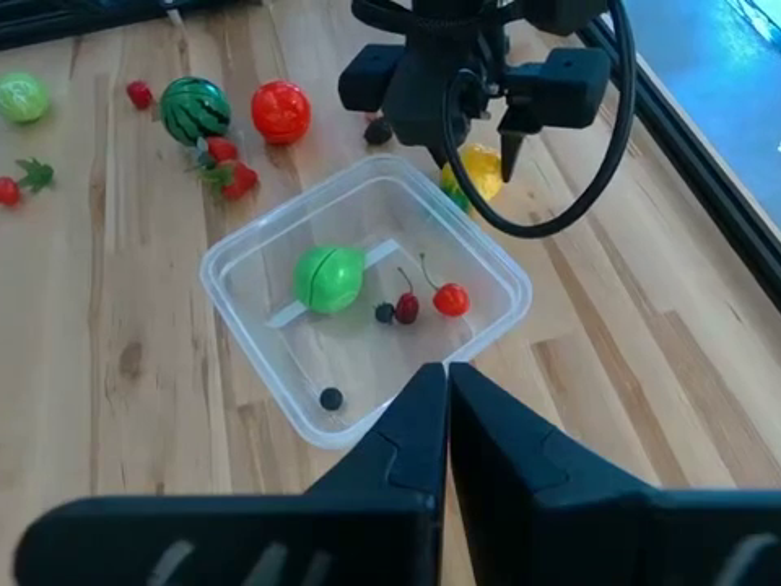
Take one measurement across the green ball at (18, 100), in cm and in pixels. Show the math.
Actual size ≈ 4.8 cm
Edges: (18, 72), (18, 122)
Size in the image = 122 - 72 = 50 px
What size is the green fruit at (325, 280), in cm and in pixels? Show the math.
Actual size ≈ 4.9 cm
Edges: (293, 280), (362, 280)
Size in the image = 362 - 293 = 69 px
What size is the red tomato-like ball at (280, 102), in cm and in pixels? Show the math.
Actual size ≈ 5.6 cm
Edges: (280, 80), (280, 144)
Size in the image = 144 - 80 = 64 px
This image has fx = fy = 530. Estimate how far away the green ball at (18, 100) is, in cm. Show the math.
Depth = focal length · actual size / size in the image = 530 · 4.8 / 50 = 50.9 cm
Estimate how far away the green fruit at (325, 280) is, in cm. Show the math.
Depth = focal length · actual size / size in the image = 530 · 4.9 / 69 = 37.6 cm
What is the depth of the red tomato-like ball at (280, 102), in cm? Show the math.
Depth = focal length · actual size / size in the image = 530 · 5.6 / 64 = 46.4 cm
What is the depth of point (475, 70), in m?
0.327
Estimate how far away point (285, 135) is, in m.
0.483
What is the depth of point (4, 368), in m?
0.397
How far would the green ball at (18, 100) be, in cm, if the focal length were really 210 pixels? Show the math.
Depth = focal length · actual size / size in the image = 210 · 4.8 / 50 = 20.2 cm
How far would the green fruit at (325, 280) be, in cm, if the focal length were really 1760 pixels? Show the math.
Depth = focal length · actual size / size in the image = 1760 · 4.9 / 69 = 125.0 cm
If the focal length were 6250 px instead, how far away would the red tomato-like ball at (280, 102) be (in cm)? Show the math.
Depth = focal length · actual size / size in the image = 6250 · 5.6 / 64 = 546.9 cm
